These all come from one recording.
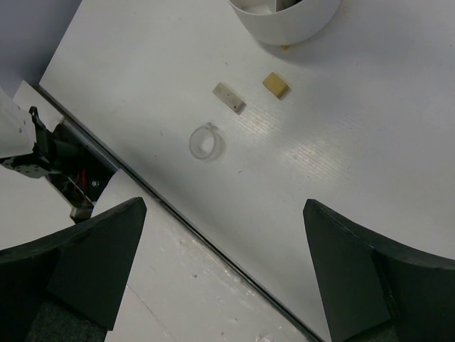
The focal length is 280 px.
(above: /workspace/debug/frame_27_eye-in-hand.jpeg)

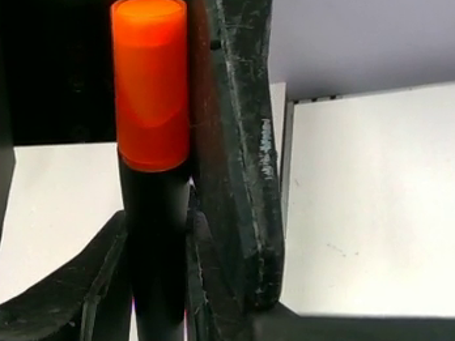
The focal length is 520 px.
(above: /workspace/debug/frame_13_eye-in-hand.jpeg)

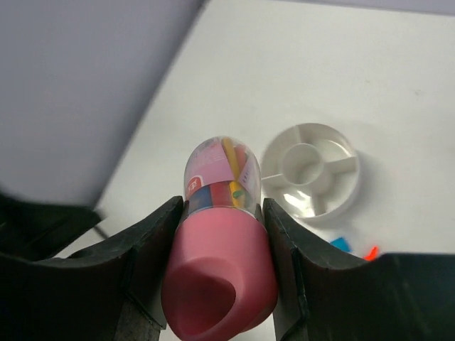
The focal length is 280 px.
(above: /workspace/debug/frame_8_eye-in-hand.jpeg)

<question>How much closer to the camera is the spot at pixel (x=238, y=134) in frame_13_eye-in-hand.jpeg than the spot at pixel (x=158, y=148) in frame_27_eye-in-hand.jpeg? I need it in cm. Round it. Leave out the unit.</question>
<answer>39</answer>
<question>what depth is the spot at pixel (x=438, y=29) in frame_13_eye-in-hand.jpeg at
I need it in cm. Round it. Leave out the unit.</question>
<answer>75</answer>
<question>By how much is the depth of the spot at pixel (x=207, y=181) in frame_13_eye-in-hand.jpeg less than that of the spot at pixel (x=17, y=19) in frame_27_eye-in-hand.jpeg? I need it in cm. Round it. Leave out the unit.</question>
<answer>49</answer>
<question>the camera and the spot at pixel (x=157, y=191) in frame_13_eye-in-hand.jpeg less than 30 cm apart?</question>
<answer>yes</answer>
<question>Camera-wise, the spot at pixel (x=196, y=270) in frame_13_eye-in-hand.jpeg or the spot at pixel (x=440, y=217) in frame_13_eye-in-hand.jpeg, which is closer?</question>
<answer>spot at pixel (x=196, y=270) in frame_13_eye-in-hand.jpeg</answer>
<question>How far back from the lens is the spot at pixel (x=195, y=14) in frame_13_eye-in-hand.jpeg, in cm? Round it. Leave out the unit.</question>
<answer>11</answer>
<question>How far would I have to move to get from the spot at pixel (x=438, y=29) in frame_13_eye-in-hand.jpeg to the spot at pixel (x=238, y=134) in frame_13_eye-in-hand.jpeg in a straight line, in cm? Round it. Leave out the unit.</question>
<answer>75</answer>
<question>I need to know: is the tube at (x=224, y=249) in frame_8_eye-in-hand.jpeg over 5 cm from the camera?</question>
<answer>yes</answer>
